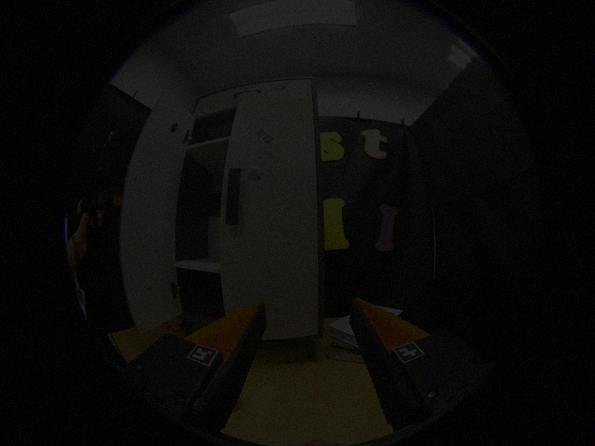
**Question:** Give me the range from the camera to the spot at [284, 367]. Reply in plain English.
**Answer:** Around 38.0 cm.

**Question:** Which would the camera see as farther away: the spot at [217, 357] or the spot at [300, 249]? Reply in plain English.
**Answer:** The spot at [300, 249], it's more distant.

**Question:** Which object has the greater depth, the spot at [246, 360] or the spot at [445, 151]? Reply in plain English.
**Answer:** The more distant is the spot at [445, 151].

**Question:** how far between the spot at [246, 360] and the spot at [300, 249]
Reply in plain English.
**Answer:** Straight line: 32.3 cm.

